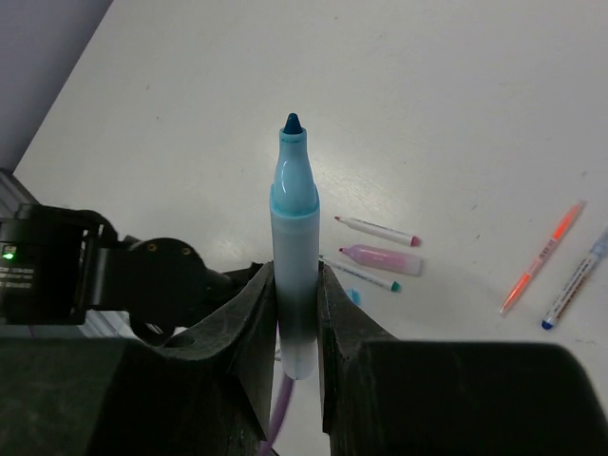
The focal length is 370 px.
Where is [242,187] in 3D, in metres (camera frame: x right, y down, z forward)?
(-0.105, -0.058, 0.570)

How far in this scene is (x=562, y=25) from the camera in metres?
0.45

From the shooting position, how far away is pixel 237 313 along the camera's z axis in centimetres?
9.5

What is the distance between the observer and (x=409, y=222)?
47.2 centimetres

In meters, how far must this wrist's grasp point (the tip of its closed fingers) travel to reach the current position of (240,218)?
0.43

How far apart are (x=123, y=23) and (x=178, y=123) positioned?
0.29m

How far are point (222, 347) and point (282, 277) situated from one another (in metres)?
0.05

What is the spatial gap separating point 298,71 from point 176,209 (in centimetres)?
29.4

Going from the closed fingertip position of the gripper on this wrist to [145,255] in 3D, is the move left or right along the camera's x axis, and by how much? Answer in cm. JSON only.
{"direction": "left", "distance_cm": 10.3}

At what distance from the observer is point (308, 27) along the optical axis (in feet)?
1.89

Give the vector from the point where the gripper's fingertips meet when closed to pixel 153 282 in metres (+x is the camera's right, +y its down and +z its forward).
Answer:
(-0.099, 0.019, 0.095)

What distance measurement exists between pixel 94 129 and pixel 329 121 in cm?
48.2

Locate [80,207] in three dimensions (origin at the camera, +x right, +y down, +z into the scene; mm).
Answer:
(-434, -34, 695)

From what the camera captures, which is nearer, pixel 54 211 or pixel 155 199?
pixel 54 211

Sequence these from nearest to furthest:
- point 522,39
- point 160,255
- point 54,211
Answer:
point 160,255 → point 54,211 → point 522,39

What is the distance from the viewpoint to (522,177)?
1.425ft

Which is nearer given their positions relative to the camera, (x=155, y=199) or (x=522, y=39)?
(x=522, y=39)

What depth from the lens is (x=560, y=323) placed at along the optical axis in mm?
397

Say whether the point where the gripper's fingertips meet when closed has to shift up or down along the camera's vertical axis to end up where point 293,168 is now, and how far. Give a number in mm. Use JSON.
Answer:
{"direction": "up", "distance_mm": 34}

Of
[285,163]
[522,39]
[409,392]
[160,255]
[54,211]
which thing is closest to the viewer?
[409,392]

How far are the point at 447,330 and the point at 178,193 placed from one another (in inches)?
17.93

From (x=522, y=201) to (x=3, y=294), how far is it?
1.621ft

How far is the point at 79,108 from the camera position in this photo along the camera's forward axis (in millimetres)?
743

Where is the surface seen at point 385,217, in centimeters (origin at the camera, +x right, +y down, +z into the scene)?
(9.6, -1.1, 48.4)

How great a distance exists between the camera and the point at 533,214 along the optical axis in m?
0.42

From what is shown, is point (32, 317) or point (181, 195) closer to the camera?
point (32, 317)

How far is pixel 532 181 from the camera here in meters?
0.43
